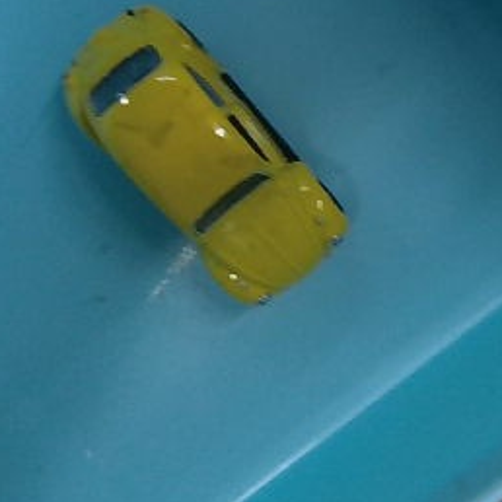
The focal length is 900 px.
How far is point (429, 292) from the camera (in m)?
0.33
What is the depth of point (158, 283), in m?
0.32
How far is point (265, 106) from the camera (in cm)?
31.5
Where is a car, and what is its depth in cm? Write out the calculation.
Location: (146, 94)
Edges: (95, 33), (306, 274)
Apparent size = sqrt((306 - 95)^2 + (274 - 33)^2) = 320 px
True size: about 10.5 cm
Distance = focal length * true size / apparent size = 900 * 10.5 / 320 = 29.5 cm
